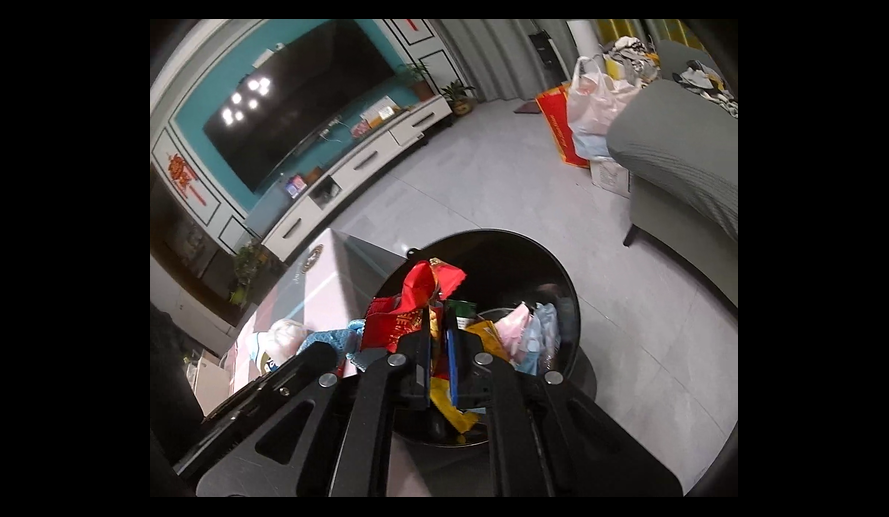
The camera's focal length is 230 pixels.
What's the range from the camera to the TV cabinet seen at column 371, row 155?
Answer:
1.65 m
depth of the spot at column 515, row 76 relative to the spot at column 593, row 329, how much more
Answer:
1.01 m
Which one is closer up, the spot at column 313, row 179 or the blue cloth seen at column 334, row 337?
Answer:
The blue cloth seen at column 334, row 337
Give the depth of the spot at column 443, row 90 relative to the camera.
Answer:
1.82 m
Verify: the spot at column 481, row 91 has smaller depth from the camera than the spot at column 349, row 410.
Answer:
No
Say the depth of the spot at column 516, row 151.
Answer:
1.12 m
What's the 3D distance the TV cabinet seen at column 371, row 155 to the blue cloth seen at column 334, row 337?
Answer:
1.83 m
